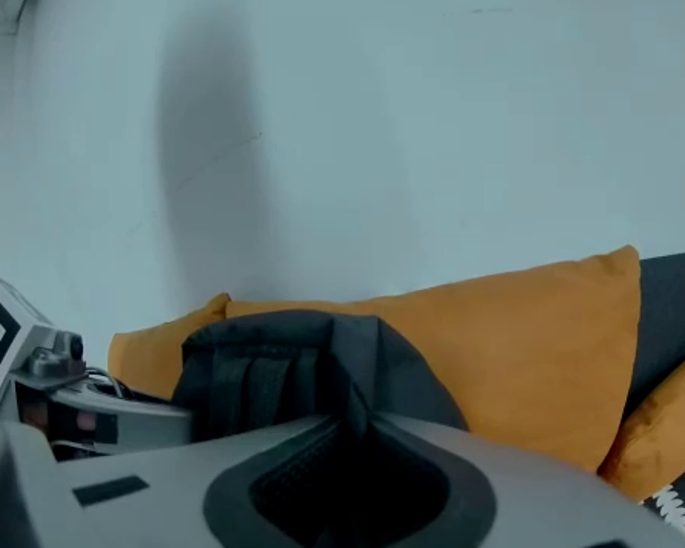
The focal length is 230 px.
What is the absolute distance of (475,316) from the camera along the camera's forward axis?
176mm

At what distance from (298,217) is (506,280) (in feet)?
0.944

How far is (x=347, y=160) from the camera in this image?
0.301m

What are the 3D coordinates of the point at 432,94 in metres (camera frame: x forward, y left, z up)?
(0.239, -0.106, 0.225)

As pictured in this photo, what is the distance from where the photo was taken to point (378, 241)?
0.331 meters

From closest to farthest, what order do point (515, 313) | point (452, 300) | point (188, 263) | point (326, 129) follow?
point (515, 313), point (452, 300), point (326, 129), point (188, 263)

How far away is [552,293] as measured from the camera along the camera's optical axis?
15.6 cm

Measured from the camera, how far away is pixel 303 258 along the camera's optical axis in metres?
0.375

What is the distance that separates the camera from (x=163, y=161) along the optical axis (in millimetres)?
387

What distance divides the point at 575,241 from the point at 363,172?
32.0 centimetres

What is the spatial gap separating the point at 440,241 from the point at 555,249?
0.173 metres

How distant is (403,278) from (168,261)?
1.665 ft

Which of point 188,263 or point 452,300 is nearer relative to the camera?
point 452,300

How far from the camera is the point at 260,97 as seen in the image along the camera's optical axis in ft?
0.975

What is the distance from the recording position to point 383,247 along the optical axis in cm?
33.3

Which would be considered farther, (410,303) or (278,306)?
(278,306)

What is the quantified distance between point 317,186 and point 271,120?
12.3 centimetres

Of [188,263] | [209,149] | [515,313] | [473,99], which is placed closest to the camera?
[515,313]

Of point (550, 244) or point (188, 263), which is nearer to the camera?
point (550, 244)

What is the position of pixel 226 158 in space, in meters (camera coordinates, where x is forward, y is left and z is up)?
(0.348, 0.191, 0.190)

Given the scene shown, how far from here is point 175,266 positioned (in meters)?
0.469

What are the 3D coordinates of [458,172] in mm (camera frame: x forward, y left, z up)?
(266, -146, 132)

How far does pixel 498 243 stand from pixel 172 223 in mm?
588
